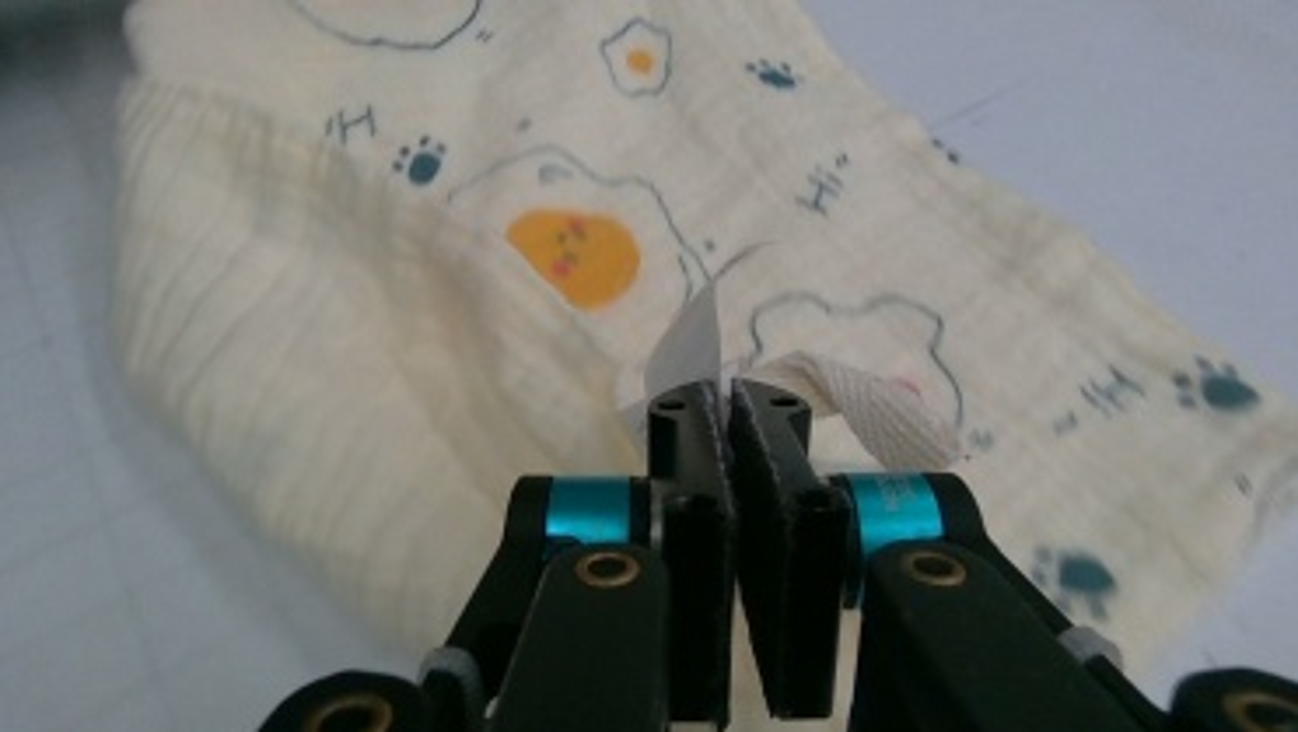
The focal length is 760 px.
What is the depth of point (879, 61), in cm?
25.4
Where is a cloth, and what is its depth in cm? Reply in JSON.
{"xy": [460, 194], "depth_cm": 20.7}
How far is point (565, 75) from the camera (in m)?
0.237
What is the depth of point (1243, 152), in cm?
22.8
